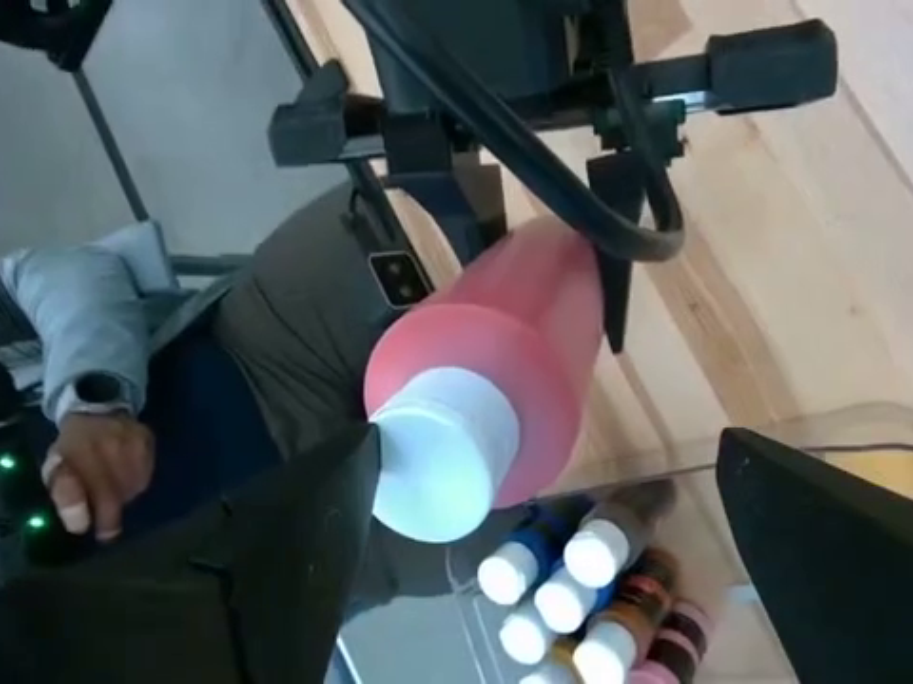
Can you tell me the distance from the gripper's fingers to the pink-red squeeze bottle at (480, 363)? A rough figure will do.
approx 1 inch

